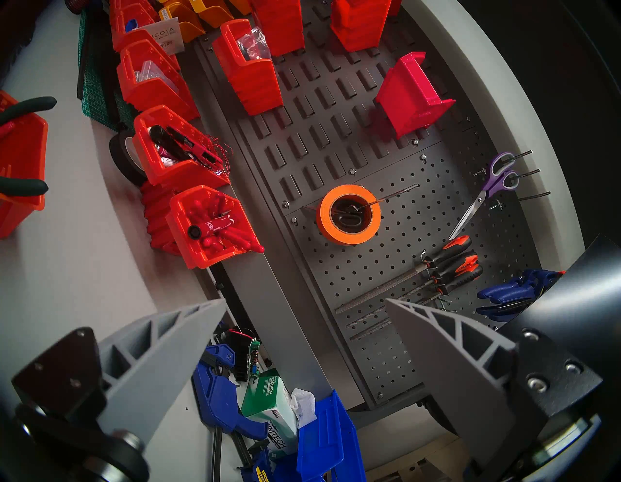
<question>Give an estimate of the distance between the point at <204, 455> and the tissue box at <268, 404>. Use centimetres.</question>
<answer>14 centimetres</answer>
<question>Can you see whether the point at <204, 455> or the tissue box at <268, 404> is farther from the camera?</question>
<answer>the tissue box at <268, 404></answer>
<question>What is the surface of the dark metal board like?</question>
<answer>It is covered with rows of small round holes and raised slots.</answer>
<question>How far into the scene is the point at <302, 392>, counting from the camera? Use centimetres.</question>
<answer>43 centimetres</answer>
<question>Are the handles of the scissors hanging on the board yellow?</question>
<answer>No, the scissors have purple handles.</answer>
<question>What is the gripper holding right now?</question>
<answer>Nothing, it is open and empty.</answer>
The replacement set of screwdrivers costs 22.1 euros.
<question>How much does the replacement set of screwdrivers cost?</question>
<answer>22.1 euros</answer>
